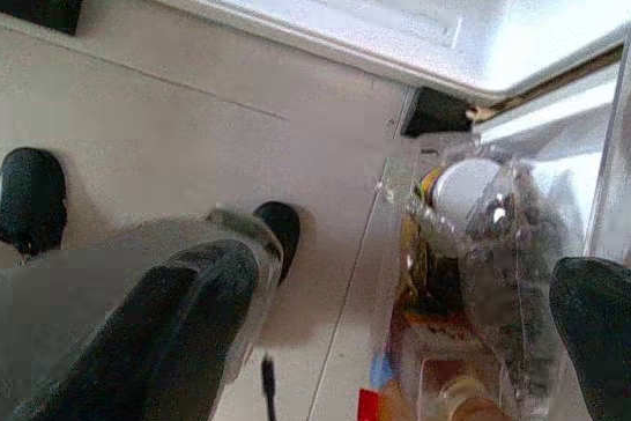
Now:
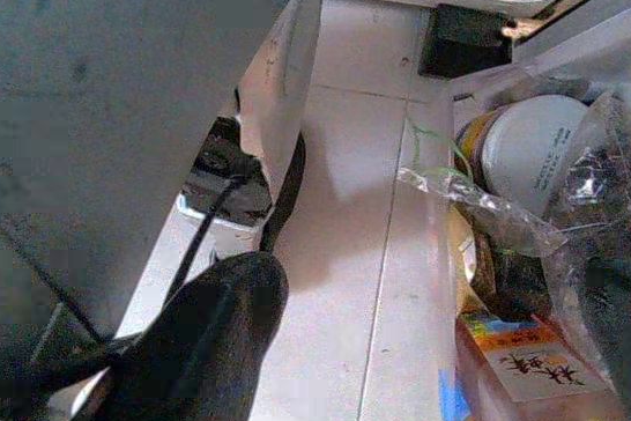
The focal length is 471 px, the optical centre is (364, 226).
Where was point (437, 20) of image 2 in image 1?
[420, 97]
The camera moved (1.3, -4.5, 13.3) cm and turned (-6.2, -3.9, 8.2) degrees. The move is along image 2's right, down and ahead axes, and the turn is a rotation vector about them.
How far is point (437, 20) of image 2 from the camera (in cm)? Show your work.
Match in image 1: (420, 97)
Lens distortion: small
With the camera's turn undone = (420, 97) rotated by (6.2, 3.9, -8.2) degrees = (432, 29)
Shift in y = 29 - 20 = 9 px, too small to triangulate
Depth by eye: about 48.0 cm
